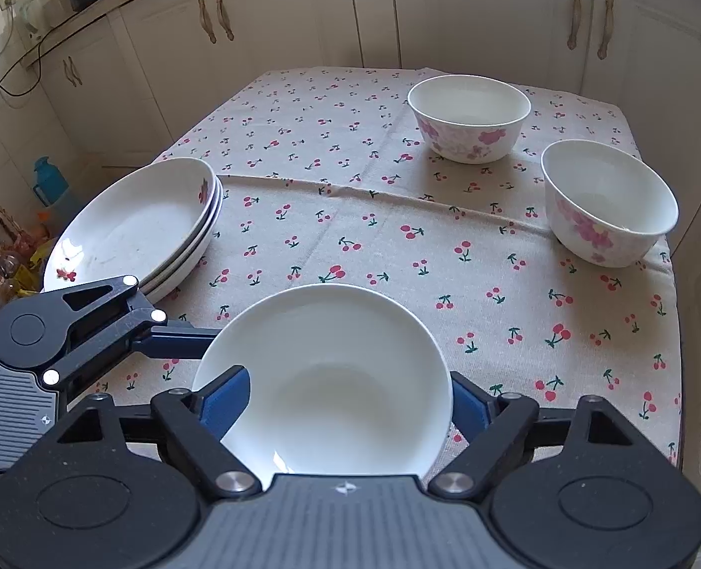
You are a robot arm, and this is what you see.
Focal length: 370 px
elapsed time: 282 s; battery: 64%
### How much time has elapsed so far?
282 s

### How far from the camera would you say the spot at pixel x=358, y=436 is?
141 millimeters

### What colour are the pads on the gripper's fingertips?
Dark blue

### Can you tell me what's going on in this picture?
A black and grey gripper holds a white bowl over a table covered in a cherry-patterned cloth, with two more bowls and a stack of plates nearby and pale cabinets behind.

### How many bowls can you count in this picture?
Three bowls

